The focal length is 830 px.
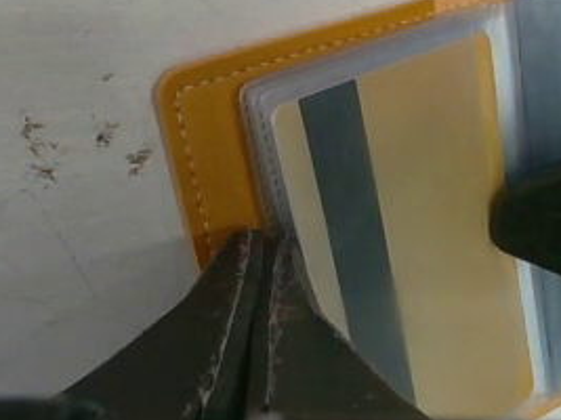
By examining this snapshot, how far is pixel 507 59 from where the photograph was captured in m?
0.165

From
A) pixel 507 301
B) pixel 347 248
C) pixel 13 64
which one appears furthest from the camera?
pixel 507 301

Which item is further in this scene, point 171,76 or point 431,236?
point 431,236

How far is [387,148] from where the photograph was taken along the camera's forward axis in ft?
0.510

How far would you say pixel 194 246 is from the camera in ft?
0.496

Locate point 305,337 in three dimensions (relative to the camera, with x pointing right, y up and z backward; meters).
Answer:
(0.003, -0.015, -0.098)

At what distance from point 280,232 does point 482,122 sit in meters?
0.048

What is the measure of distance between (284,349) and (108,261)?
60 mm

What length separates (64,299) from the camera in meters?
0.143

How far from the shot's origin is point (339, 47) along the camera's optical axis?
0.491ft

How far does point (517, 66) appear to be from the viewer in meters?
0.167

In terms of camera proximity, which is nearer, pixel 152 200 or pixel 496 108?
pixel 152 200

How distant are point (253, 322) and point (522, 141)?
9.1 cm

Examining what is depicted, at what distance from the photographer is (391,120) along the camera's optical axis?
0.155 metres

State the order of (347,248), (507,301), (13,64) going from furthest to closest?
1. (507,301)
2. (347,248)
3. (13,64)

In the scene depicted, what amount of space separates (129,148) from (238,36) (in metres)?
0.027

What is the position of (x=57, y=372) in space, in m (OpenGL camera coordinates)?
(-0.039, -0.028, -0.146)

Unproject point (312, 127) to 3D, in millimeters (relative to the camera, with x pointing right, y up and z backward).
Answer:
(6, 15, -147)

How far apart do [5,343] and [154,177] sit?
0.123 ft

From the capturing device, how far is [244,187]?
0.494ft

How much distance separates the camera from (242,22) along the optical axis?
14.4 cm

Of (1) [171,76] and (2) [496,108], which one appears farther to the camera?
(2) [496,108]
